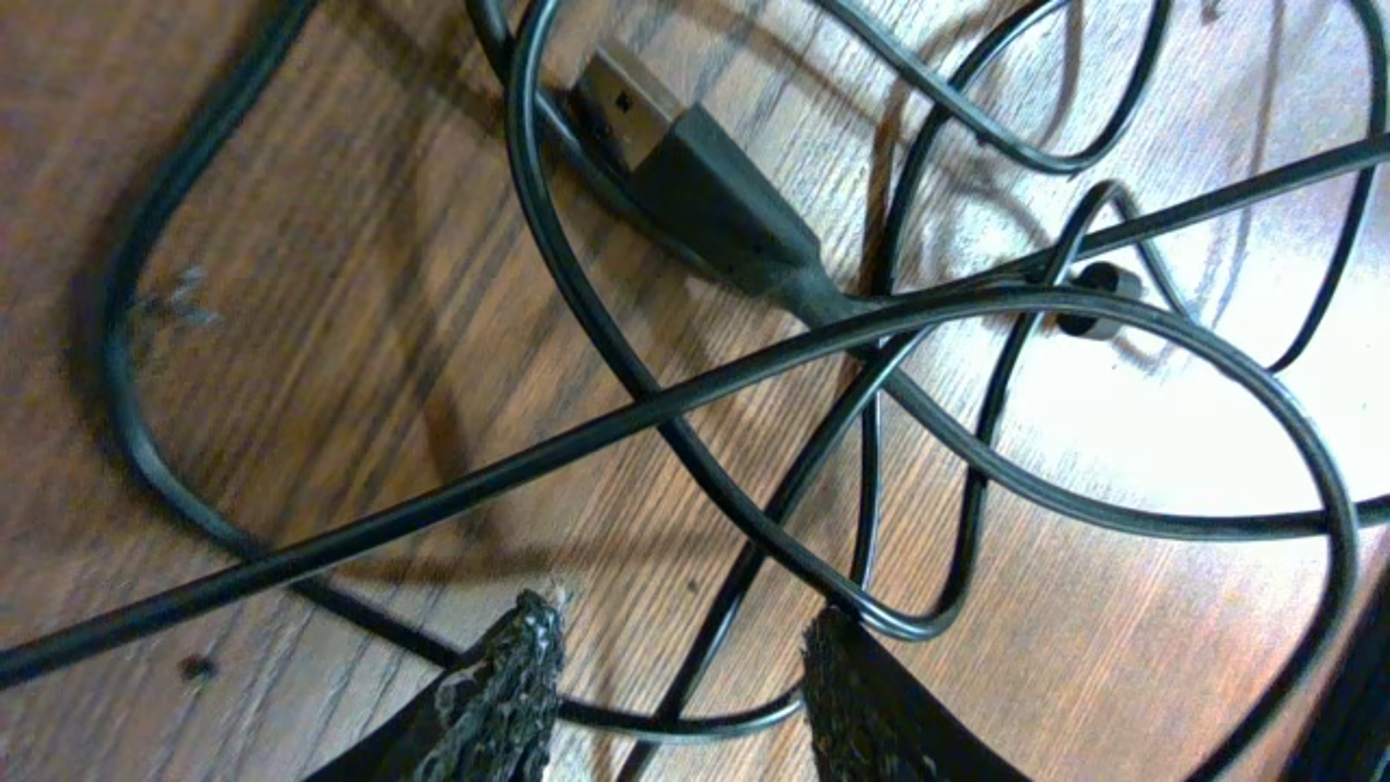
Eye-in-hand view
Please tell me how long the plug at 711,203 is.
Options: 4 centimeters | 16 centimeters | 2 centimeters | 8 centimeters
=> 4 centimeters
